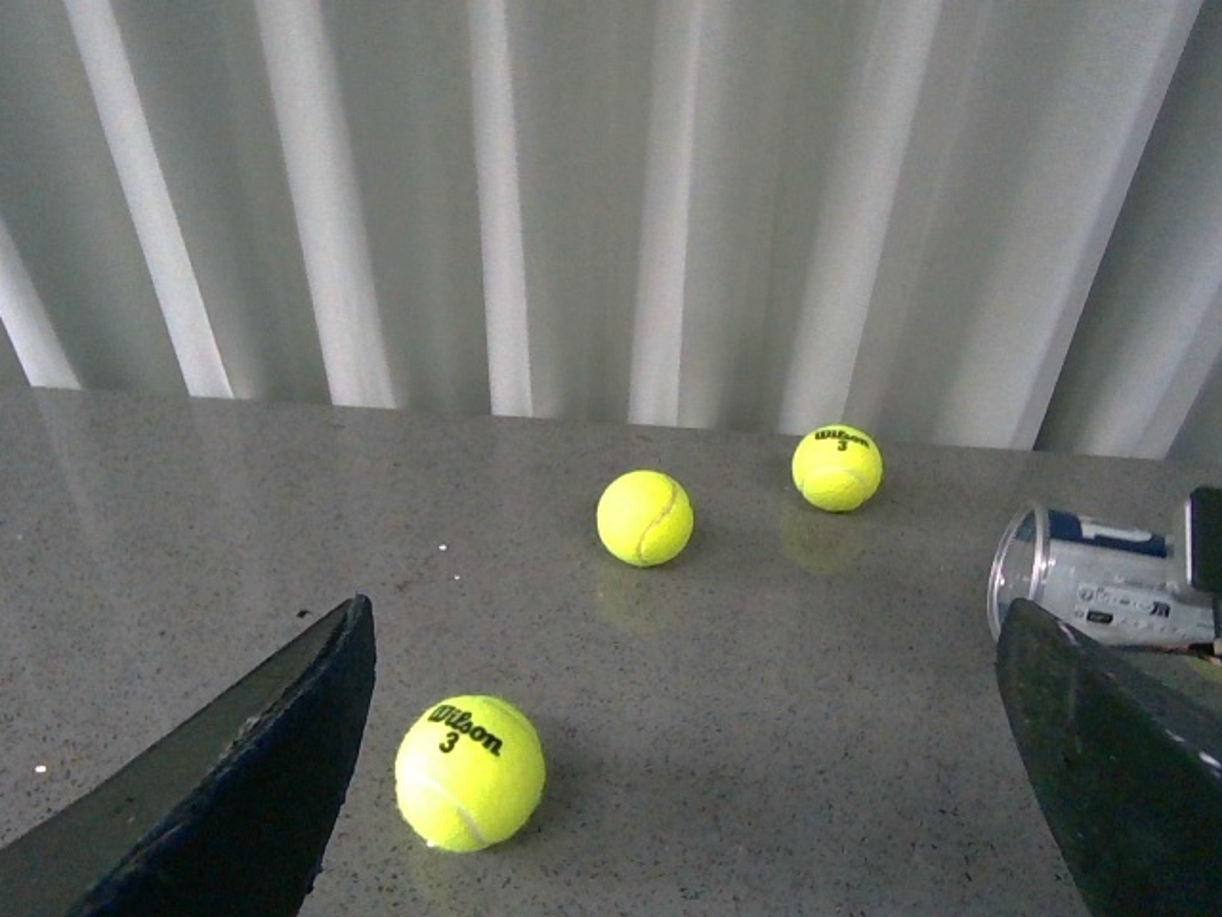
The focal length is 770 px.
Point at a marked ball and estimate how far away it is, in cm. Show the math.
Location: (837, 459)
Edges: (793, 468), (881, 468)
Size in the image = 881 − 793 = 88 px
Real size ≈ 6.7 cm
Distance = focal length × real size / size in the image = 770 × 6.7 / 88 = 58.6 cm
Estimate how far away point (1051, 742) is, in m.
0.088
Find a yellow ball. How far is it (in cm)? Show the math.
Location: (468, 763)
Edges: (470, 696), (470, 851)
Size in the image = 851 − 696 = 155 px
Real size ≈ 6.4 cm
Distance = focal length × real size / size in the image = 770 × 6.4 / 155 = 31.8 cm
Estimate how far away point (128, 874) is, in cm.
5.8
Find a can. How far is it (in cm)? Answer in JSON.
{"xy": [1100, 574], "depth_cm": 34.6}
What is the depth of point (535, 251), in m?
0.625
